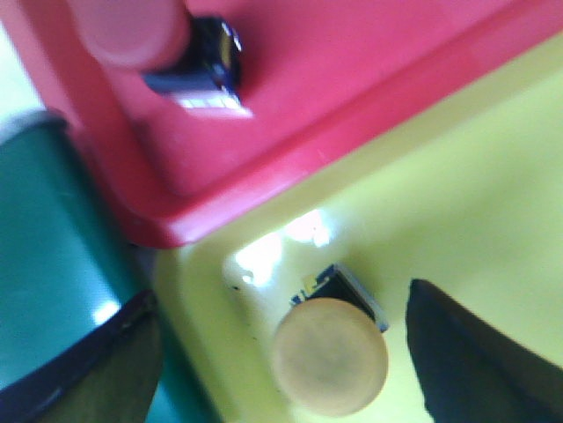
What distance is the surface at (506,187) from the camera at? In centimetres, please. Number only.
20.1
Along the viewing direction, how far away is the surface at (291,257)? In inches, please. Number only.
8.6
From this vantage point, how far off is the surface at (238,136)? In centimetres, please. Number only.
22.1
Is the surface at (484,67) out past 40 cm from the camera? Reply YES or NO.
NO
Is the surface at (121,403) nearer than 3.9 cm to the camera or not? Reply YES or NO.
NO
